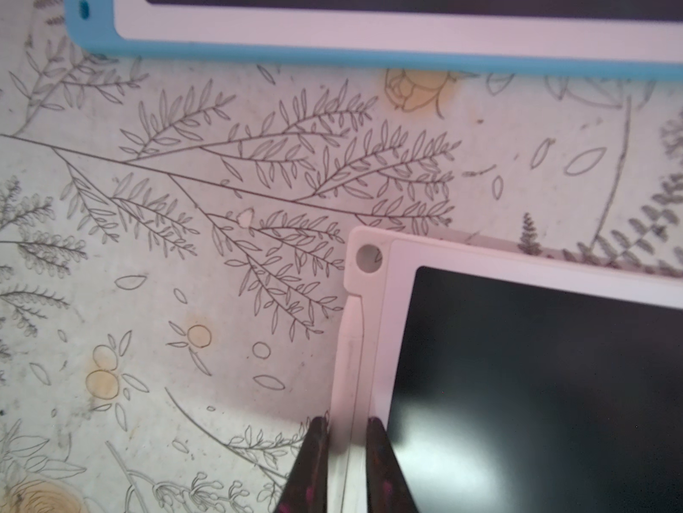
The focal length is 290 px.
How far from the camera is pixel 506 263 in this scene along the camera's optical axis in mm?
73

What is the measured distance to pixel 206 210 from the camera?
0.09 metres

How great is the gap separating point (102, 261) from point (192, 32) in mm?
69

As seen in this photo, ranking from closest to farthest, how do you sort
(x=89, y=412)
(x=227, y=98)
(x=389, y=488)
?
(x=389, y=488), (x=227, y=98), (x=89, y=412)

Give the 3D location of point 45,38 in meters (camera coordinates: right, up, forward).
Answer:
(-0.085, 0.059, 0.090)

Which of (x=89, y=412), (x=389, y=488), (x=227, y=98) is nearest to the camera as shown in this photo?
(x=389, y=488)

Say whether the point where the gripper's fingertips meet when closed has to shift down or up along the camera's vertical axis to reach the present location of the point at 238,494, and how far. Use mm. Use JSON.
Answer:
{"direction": "down", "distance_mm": 25}

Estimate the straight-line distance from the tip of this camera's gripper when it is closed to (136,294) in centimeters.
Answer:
8.2

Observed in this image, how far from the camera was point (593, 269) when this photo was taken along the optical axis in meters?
0.07

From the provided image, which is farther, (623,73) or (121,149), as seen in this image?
(121,149)

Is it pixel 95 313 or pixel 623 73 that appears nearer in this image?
pixel 623 73

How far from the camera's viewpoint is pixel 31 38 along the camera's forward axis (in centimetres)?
9.0

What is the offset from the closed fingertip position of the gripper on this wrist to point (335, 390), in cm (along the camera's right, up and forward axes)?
(-0.7, 1.6, -0.9)

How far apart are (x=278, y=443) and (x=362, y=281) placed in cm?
6.0

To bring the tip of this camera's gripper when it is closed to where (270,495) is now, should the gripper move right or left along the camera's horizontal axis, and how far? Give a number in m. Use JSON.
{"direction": "left", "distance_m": 0.029}

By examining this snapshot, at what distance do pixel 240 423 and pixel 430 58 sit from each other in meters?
0.12

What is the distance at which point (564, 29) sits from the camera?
0.215 feet

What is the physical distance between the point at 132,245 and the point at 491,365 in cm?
11.3

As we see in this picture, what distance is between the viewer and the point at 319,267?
0.09m

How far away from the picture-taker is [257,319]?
91 mm

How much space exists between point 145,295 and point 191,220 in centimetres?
2.8

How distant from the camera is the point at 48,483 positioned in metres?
0.11

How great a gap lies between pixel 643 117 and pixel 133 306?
15.2 centimetres

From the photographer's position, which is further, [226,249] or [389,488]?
[226,249]

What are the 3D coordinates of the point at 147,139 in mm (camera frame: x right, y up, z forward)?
(-56, 32, 88)

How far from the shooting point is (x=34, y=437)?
4.35 inches

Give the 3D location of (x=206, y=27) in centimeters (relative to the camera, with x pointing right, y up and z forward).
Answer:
(-3.5, 5.6, 7.9)
